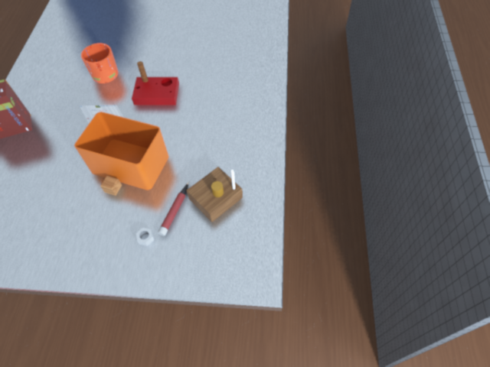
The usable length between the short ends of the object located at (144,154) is 15.8 cm.
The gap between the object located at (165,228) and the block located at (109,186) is 13.8 cm.
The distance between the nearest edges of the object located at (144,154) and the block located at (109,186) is 0.7 cm.
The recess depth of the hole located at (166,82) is 1.4 cm.
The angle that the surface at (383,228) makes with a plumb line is 0 degrees.
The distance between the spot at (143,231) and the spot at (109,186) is 13.9 cm.
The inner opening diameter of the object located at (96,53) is 7.2 cm.
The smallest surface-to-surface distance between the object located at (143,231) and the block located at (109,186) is 11.9 cm.
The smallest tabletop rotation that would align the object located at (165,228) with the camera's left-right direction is 69 degrees.
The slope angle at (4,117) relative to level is 90 degrees.
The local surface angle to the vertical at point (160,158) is 0 degrees.
